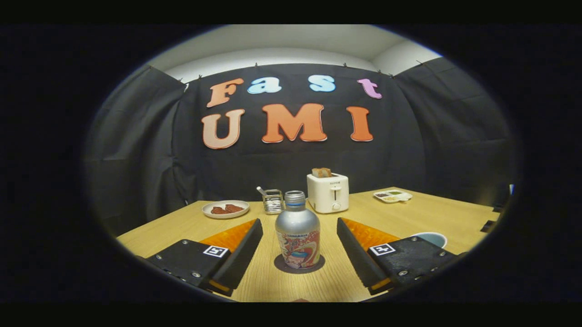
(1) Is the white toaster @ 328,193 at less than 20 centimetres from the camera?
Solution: no
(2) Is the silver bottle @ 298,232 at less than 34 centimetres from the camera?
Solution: yes
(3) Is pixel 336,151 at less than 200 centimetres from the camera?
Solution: yes
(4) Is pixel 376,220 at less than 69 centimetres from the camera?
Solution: yes
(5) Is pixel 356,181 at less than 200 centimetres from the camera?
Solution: yes
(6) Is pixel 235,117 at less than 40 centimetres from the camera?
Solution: no
